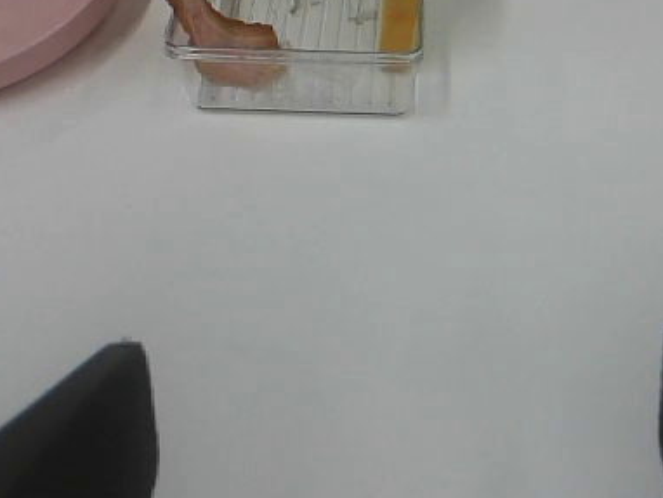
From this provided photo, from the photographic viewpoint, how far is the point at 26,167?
1.515 feet

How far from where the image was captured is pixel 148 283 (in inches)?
16.44

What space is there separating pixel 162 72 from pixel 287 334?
188mm

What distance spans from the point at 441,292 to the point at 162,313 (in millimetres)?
128

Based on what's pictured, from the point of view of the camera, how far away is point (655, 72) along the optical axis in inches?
18.85

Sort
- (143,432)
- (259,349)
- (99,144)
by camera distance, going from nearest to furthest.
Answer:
(143,432) < (259,349) < (99,144)

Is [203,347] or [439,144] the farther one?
[439,144]

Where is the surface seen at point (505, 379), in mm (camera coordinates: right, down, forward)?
(76, 56, 379)

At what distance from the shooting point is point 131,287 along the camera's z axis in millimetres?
417

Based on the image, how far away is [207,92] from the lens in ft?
1.543

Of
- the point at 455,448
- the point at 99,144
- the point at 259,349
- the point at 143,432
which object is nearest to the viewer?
the point at 143,432

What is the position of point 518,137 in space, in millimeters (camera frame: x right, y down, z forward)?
(100, -59, 456)

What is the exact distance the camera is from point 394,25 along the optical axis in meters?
0.458

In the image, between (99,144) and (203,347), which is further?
(99,144)

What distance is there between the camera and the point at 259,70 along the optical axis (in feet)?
1.480

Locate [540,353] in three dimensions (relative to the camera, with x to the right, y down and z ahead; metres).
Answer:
(0.092, 0.046, 0.384)

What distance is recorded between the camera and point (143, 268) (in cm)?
42.3

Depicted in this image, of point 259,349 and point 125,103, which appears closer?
point 259,349

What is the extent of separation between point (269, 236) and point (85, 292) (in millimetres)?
88

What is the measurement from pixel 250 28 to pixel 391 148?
9.8cm

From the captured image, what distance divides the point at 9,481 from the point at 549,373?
31.9 centimetres

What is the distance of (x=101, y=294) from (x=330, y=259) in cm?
10.7

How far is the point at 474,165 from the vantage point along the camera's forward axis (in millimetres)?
447
